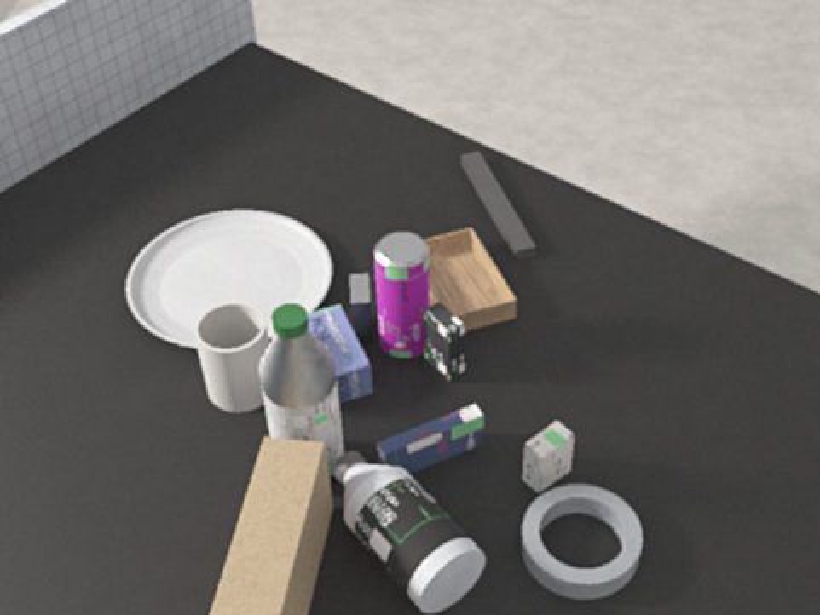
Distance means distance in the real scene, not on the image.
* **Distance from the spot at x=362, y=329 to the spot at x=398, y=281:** 0.100m
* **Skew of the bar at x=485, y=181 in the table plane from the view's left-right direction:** 73°
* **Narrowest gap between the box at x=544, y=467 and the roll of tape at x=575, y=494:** 0.016m
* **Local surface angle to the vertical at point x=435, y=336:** 0°
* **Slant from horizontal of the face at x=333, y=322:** 0°
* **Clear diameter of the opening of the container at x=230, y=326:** 0.062m
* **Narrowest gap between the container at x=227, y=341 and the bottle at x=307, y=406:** 0.062m
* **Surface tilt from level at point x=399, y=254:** 2°
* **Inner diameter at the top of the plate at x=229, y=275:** 0.217m
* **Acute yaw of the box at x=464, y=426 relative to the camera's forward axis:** 66°
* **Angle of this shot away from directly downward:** 46°
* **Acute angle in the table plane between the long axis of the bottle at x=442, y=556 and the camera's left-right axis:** 54°
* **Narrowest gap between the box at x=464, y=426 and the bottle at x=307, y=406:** 0.033m
